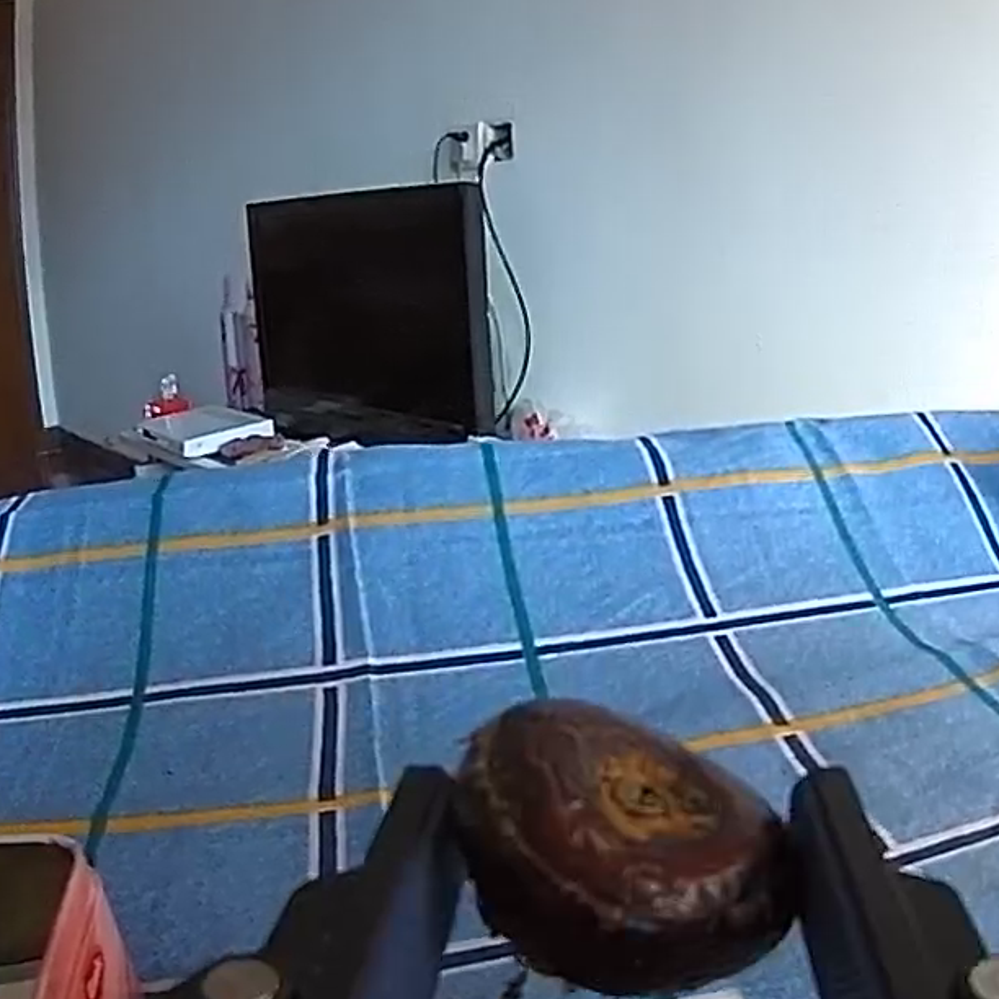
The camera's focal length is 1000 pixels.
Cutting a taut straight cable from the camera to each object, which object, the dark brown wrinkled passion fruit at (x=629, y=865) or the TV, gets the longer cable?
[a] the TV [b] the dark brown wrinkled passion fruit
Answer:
[a]
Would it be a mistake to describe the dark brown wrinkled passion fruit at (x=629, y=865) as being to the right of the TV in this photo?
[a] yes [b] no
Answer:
[b]
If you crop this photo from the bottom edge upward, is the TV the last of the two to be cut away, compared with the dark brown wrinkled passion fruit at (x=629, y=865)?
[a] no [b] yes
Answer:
[b]
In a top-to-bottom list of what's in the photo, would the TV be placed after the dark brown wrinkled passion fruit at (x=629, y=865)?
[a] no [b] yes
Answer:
[a]
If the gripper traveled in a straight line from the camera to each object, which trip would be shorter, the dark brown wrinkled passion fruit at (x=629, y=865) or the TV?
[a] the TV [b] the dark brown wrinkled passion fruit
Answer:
[b]
